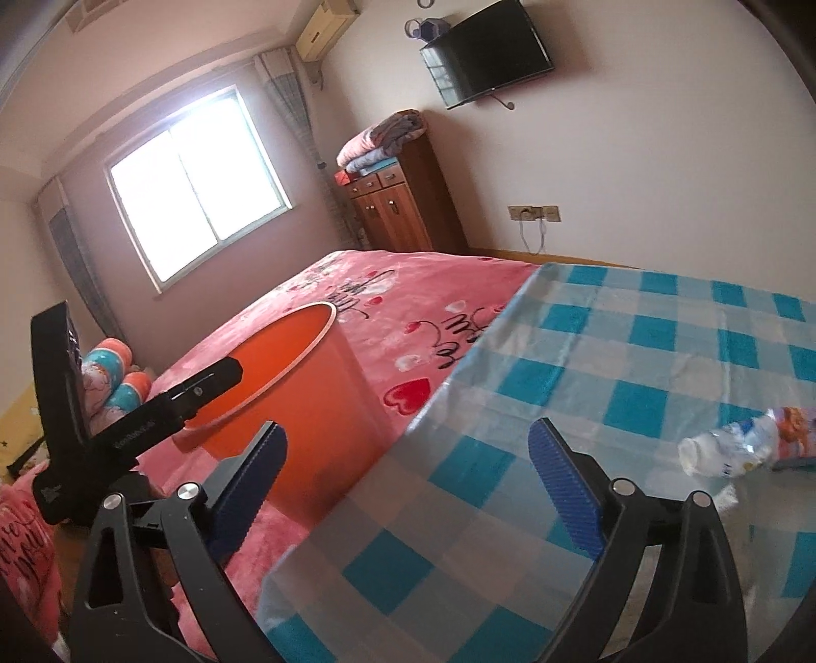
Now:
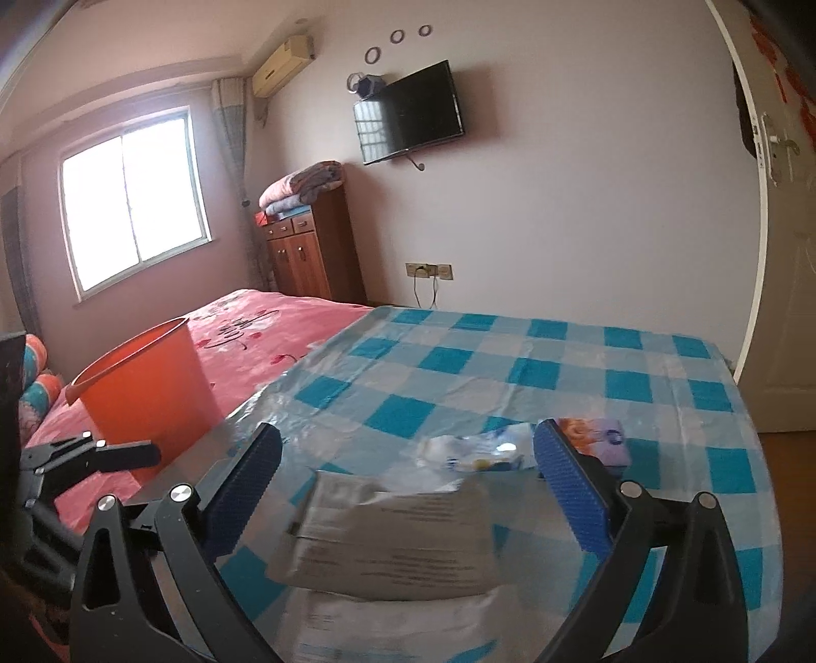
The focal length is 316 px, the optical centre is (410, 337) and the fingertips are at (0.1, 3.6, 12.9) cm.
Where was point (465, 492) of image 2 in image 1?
[742, 501]
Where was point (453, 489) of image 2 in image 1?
[735, 500]
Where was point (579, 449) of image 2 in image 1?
[801, 443]
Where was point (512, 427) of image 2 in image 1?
[758, 421]
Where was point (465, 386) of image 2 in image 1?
[687, 367]
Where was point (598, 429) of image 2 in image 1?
[808, 418]
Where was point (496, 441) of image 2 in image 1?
[747, 439]
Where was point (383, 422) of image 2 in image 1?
[623, 419]
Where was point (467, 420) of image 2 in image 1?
[703, 410]
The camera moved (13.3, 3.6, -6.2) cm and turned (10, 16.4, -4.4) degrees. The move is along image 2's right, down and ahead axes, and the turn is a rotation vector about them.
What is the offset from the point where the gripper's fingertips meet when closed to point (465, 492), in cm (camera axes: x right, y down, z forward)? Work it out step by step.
Same point in image 1: (742, 501)
Lens distortion: too large to triangulate
Depth by eye ≈ 19.0 cm
Right of the camera ≈ 3.7 cm
Down from the camera ≈ 10.4 cm
From the fingertips = (right, down, depth) - fingertips = (3.7, 10.4, 19.0) - (0.1, 3.6, 12.9) = (3.6, 6.8, 6.1) cm
Between the fingers? no
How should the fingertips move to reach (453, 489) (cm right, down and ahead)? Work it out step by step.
Same point in image 1: (735, 500)
Lens distortion: too large to triangulate
Depth by eye ≈ 19.1 cm
Right of the camera ≈ 2.9 cm
Down from the camera ≈ 10.2 cm
From the fingertips = (right, down, depth) - fingertips = (2.9, 10.2, 19.1) - (0.1, 3.6, 12.9) = (2.8, 6.6, 6.2) cm
Between the fingers? no
